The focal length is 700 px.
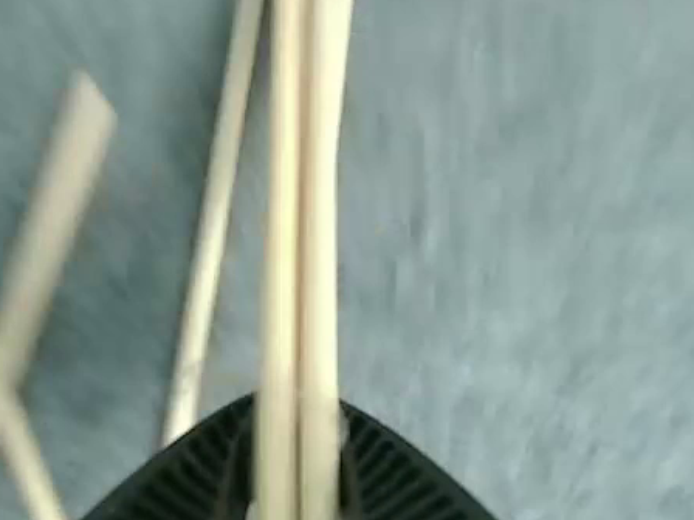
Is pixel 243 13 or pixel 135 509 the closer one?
pixel 135 509

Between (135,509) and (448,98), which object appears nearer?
(135,509)

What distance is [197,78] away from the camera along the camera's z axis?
19.0 centimetres

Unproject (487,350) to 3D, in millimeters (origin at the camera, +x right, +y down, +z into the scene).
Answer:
(37, 24, 182)

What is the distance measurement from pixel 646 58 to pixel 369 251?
9.4cm

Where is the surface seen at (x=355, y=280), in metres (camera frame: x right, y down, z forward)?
(0.002, 0.006, 0.183)

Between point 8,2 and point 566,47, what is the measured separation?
151 mm

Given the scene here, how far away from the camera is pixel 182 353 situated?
17.7 centimetres

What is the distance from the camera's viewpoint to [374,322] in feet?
0.60

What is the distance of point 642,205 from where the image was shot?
19.0 centimetres

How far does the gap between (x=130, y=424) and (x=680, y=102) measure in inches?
6.67

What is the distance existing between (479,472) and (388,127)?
0.307 feet

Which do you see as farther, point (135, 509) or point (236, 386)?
point (236, 386)

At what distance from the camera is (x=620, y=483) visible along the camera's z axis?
0.587 feet

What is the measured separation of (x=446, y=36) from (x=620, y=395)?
0.11 meters

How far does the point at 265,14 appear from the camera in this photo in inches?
7.49

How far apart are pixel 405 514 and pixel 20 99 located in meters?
0.15

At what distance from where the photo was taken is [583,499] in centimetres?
17.8

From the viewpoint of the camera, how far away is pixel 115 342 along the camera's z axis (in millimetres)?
177

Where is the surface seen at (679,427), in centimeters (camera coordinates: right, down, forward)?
(8.7, 4.4, 18.2)

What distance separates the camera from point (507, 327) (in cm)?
18.3
